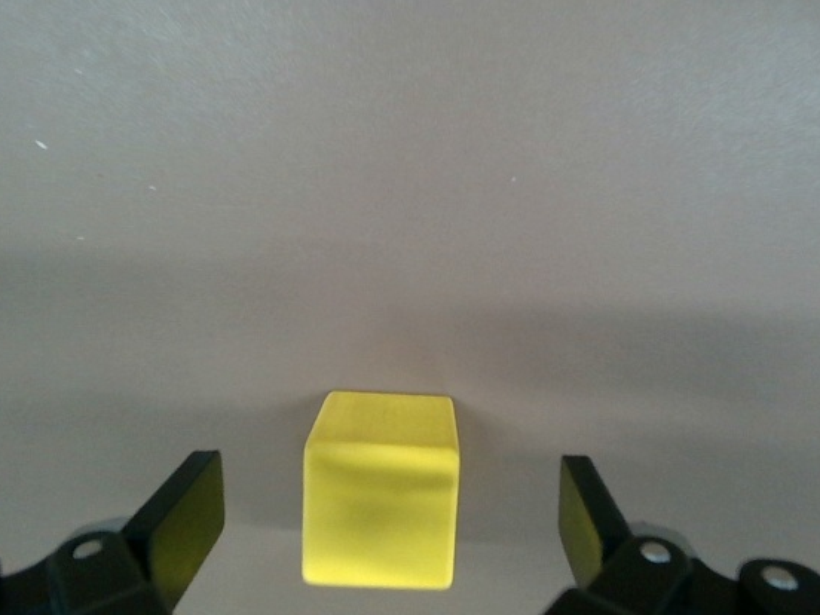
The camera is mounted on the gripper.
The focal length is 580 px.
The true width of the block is 4.8 cm.
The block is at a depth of 18.0 cm.
